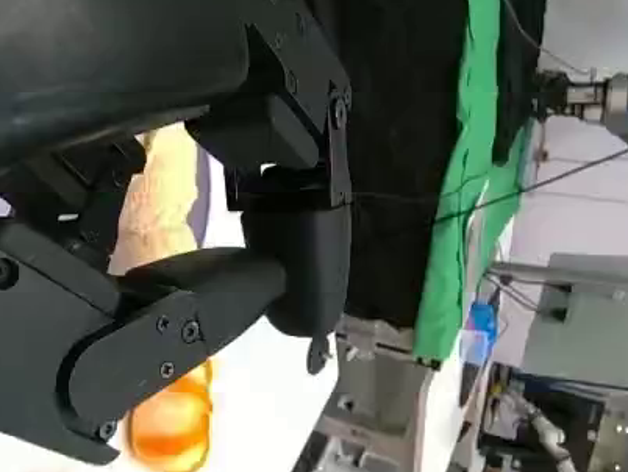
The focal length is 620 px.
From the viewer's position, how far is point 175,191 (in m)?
0.36

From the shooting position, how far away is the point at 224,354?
1.832 ft

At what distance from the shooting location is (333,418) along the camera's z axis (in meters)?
1.56

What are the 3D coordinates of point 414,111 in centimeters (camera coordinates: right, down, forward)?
(15.2, -19.0, 96.0)

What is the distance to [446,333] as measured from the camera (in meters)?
1.07

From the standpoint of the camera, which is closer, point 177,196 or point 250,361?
point 177,196

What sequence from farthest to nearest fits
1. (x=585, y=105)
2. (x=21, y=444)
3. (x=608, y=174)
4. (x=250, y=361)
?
(x=608, y=174), (x=585, y=105), (x=250, y=361), (x=21, y=444)

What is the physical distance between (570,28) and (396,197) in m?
1.18

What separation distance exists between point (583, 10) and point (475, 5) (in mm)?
1134

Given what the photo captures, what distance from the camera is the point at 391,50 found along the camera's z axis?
93.6 cm

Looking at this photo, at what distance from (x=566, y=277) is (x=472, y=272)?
1.032 feet

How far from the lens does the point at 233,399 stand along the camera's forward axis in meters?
0.59

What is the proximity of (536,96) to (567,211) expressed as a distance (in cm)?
72.8

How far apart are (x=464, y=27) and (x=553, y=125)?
1058 mm

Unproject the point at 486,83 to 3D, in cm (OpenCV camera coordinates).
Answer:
(27.9, -24.9, 103.3)

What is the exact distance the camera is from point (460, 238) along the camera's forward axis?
1028 millimetres

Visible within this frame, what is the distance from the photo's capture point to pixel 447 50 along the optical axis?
0.91 metres

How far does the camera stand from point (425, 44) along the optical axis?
36.00 inches

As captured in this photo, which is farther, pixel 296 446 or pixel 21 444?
pixel 296 446

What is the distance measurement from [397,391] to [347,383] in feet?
0.62

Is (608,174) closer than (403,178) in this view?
No

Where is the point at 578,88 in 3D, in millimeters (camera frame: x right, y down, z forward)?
(529, -298, 1287)

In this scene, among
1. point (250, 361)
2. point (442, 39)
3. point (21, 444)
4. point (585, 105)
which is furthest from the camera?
point (585, 105)
